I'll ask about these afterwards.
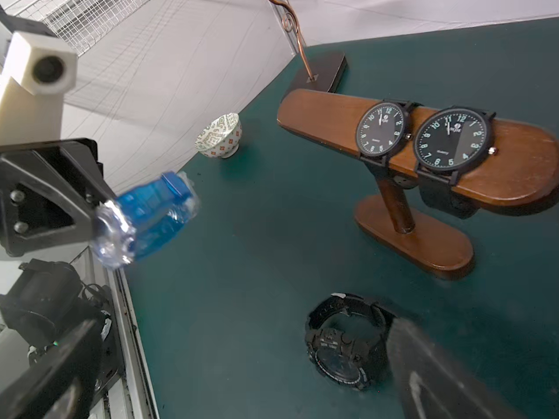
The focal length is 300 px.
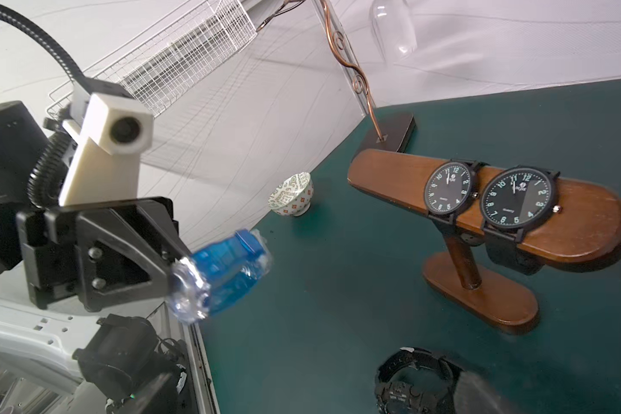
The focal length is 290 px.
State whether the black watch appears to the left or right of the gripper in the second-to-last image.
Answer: right
